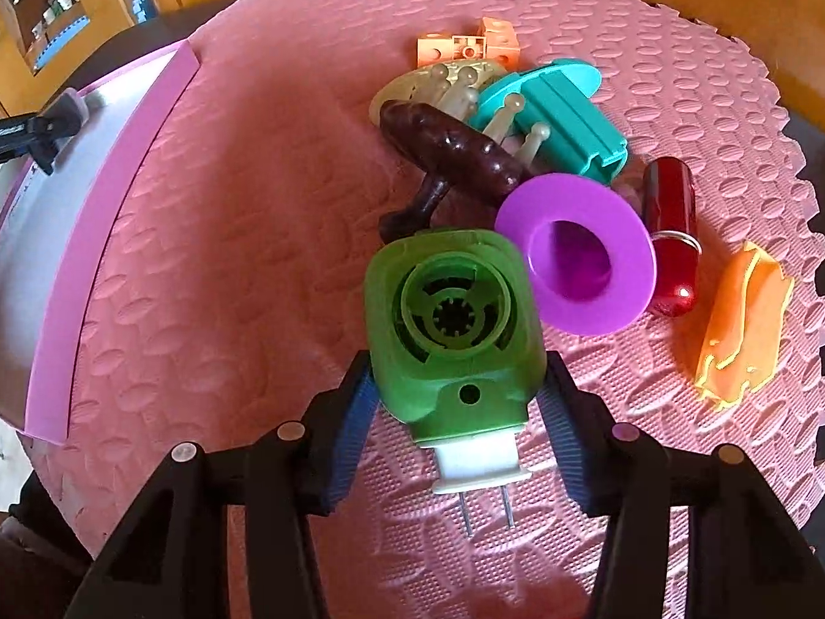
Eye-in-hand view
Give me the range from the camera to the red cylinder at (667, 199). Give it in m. 0.132 m
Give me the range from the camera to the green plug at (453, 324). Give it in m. 0.102 m
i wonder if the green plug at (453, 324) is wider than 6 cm no
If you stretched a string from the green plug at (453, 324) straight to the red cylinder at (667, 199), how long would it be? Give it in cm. 9.9 cm
